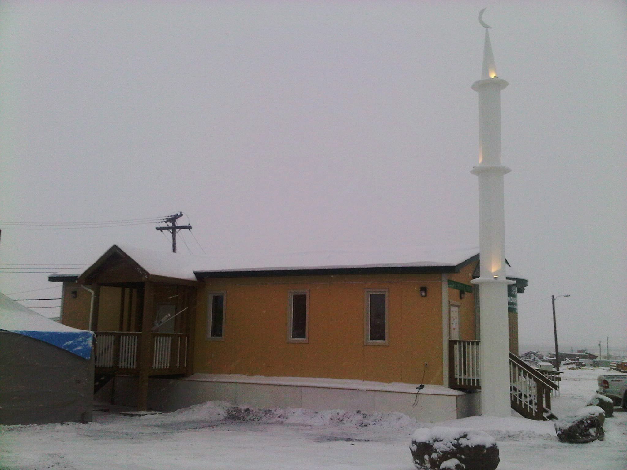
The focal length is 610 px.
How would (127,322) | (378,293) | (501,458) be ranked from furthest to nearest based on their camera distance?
1. (127,322)
2. (378,293)
3. (501,458)

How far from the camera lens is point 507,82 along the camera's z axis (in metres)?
13.3

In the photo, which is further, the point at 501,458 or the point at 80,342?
the point at 80,342

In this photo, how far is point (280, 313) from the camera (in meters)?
16.0

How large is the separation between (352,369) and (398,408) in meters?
1.65

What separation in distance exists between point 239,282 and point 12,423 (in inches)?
266

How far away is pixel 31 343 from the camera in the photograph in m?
12.2

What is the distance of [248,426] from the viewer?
13250mm

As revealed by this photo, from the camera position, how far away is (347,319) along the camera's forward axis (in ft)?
49.8

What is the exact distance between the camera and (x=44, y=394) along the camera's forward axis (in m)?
12.2

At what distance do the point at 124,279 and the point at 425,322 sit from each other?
7.58m

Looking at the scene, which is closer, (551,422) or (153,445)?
(153,445)

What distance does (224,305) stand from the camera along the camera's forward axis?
16.9 metres

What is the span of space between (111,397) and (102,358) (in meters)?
1.95

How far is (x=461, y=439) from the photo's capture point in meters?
8.12

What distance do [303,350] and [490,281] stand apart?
530 centimetres

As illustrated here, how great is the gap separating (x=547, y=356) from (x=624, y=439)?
64.2 meters

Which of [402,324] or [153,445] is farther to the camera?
[402,324]

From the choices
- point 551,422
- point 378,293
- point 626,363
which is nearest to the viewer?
point 551,422

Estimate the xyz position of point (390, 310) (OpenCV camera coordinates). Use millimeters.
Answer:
(1853, 1823, 14703)

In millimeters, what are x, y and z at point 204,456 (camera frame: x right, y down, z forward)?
(-1667, 3397, 9320)

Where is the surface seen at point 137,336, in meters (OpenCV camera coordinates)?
(-4.49, 2.57, 15.48)

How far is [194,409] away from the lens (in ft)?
50.5
